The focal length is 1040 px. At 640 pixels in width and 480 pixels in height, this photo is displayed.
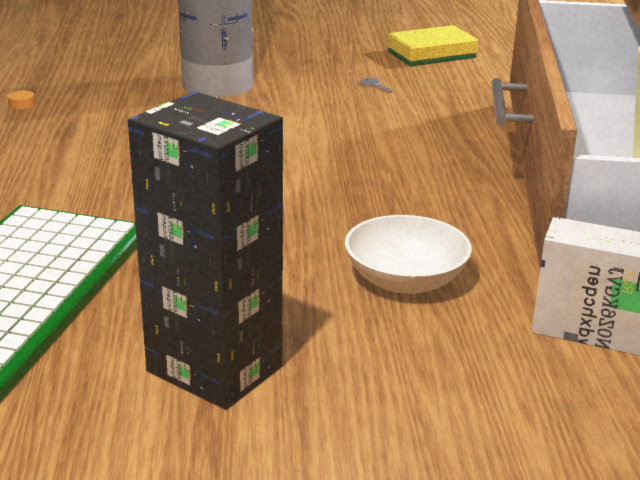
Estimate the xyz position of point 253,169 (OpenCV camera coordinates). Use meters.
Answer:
(-0.043, -0.045, 0.667)

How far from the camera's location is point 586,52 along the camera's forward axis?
121.5 centimetres

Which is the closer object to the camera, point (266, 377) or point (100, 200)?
point (266, 377)

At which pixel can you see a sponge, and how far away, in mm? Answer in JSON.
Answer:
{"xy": [432, 45], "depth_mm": 1370}

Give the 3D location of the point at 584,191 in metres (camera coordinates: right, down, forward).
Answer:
(0.209, -0.038, 0.821)

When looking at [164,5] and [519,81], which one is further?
[164,5]

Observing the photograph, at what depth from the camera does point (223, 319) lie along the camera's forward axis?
0.690 metres

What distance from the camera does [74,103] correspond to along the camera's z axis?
1.232 m

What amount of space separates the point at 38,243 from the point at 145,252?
8.79 inches

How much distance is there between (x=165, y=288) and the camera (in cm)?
71.4

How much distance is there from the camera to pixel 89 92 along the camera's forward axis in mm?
1264

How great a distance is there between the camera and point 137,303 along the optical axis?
2.781ft

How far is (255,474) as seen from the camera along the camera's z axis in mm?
670

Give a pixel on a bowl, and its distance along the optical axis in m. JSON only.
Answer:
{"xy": [407, 252], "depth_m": 0.916}

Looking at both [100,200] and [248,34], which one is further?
[248,34]

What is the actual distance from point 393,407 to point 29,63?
2.721 ft

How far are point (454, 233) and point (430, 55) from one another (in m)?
0.533

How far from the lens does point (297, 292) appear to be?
868 mm

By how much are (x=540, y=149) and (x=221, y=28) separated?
0.466 meters
